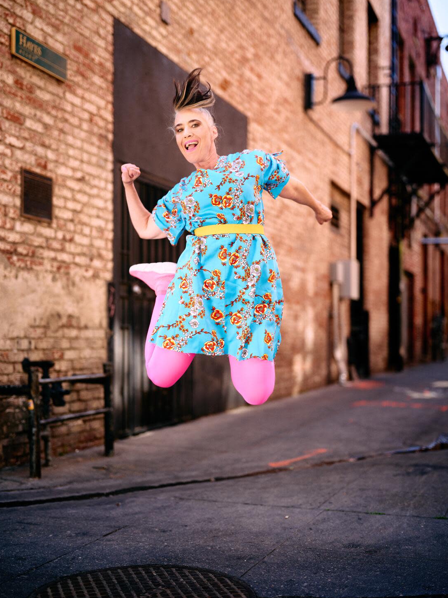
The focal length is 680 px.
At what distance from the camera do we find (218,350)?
291cm

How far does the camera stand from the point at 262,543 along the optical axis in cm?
343

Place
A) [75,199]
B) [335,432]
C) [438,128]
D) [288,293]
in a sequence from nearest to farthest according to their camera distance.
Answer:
[75,199] < [335,432] < [288,293] < [438,128]

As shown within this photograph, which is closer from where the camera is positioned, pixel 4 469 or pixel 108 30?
pixel 4 469

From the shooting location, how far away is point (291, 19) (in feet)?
35.2

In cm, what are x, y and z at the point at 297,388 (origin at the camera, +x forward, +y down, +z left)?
(1102, 144, -119)

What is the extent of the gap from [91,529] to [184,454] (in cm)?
230

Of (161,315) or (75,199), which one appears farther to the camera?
(75,199)

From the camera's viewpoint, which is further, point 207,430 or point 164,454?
point 207,430

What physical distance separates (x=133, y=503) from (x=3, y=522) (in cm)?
82

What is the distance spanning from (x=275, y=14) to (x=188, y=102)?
7.97 m

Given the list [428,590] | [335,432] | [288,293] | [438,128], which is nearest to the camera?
[428,590]

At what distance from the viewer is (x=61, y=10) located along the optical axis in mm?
5714

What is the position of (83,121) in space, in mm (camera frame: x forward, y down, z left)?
(6015, -1561, 1235)

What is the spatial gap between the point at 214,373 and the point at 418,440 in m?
2.75

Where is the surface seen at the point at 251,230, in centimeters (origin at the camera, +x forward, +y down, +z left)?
(298, -30, -12)

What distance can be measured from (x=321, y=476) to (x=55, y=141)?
343 centimetres

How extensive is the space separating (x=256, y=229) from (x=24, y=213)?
9.34 feet

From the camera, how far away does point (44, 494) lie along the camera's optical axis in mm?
4415

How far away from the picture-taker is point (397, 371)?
16.7 meters

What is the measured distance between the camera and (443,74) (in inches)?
1073

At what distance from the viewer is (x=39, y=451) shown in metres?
4.82

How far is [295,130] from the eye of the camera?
1081 centimetres
